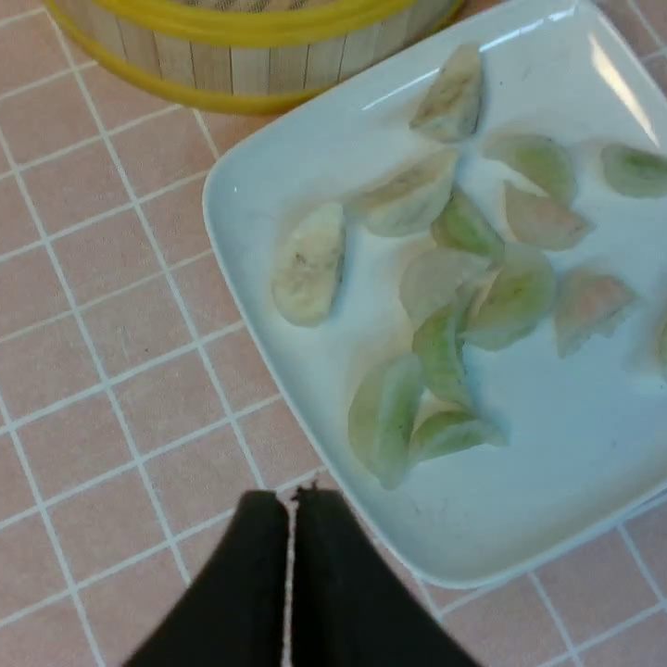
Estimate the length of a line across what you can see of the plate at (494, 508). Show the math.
Physical size ≈ 24.2 cm
Edges: (361, 73), (645, 499)
Size in pixels = √((645 − 361)² + (499 − 73)²) = 512 px
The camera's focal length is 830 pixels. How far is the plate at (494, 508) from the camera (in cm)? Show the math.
Depth = focal length × physical size ÷ size in pixels = 830 × 24.2 ÷ 512 = 39.2 cm
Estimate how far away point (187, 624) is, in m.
0.080
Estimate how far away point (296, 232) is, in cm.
39.3
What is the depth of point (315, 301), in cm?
38.3
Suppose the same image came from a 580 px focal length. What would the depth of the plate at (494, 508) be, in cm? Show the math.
Depth = focal length × physical size ÷ size in pixels = 580 × 24.2 ÷ 512 = 27.4 cm
